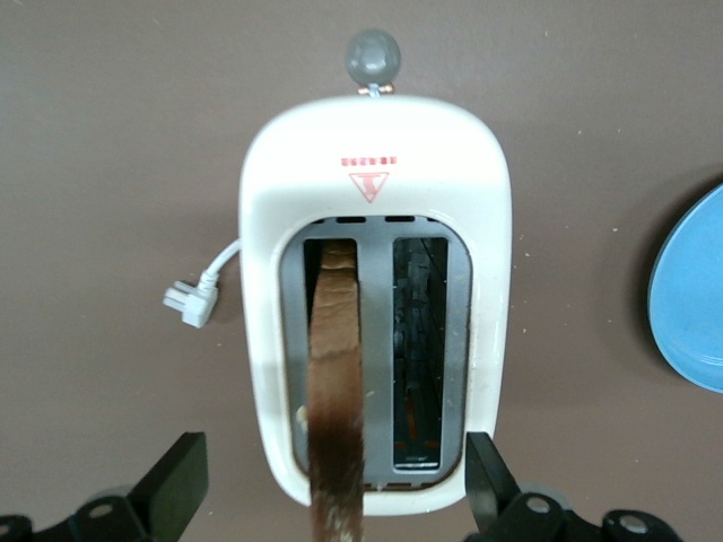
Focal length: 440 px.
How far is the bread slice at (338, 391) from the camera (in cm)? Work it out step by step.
Physical size ≈ 1.9 cm
Opposite edges: (306, 391), (361, 391)
Apparent size = 361 - 306 = 55 px
Depth = focal length · physical size / apparent size = 440 · 1.9 / 55 = 15.2 cm
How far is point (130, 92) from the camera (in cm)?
32.9
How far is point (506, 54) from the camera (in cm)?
31.8
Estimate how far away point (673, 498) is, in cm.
43.1
